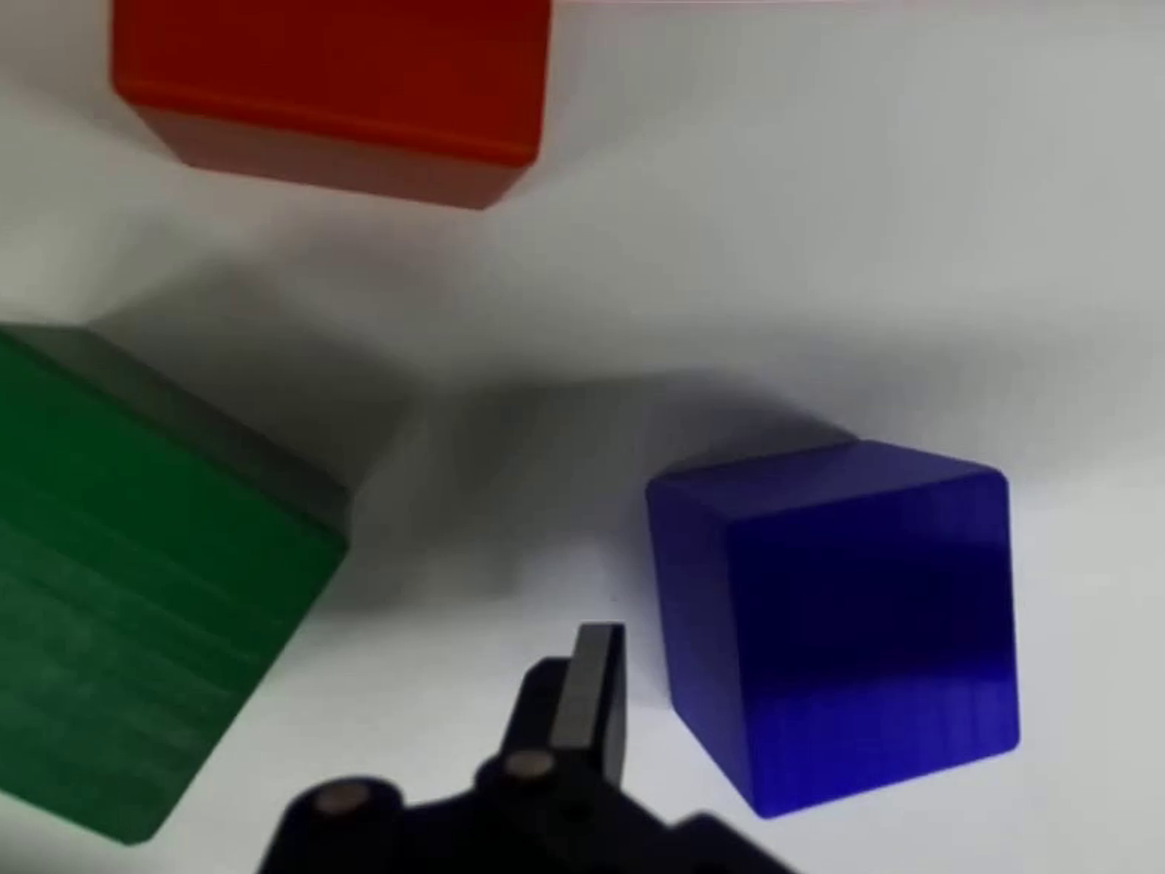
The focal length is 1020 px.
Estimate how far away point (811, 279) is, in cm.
20.0
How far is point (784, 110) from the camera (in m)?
0.19
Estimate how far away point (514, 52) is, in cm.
13.0
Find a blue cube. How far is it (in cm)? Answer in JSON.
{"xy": [869, 640], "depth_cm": 16.1}
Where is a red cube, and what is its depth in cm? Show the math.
Position in the image: (340, 75)
Edge pixels: (128, 104), (544, 104)
Size in the image = 544 - 128 = 416 px
Actual size ≈ 4.9 cm
Distance from the camera = focal length · actual size / size in the image = 1020 · 4.9 / 416 = 12.0 cm
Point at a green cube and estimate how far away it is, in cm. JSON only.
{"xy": [51, 579], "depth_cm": 12.4}
